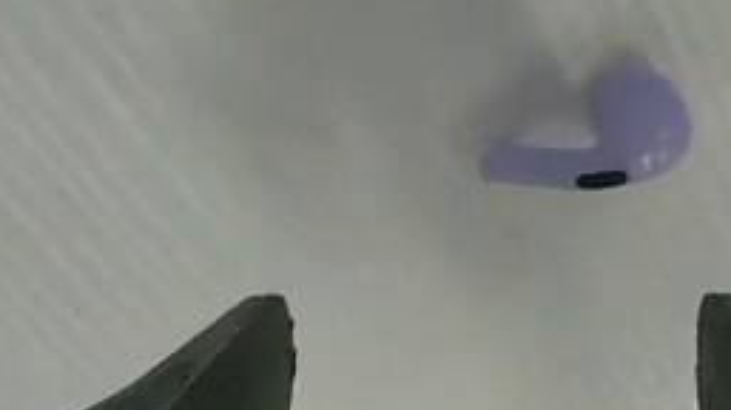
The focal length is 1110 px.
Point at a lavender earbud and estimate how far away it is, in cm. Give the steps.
Pixel: (638, 106)
Endpoints: (534, 187), (677, 95)
Span in pixels = sqrt((677 - 534)^2 + (187 - 95)^2) = 170 px
True span ≈ 2.7 cm
Depth = focal length * true span / span in pixels = 1110 * 2.7 / 170 = 17.6 cm
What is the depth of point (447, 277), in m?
0.19
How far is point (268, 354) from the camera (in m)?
0.13
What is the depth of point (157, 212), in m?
0.18
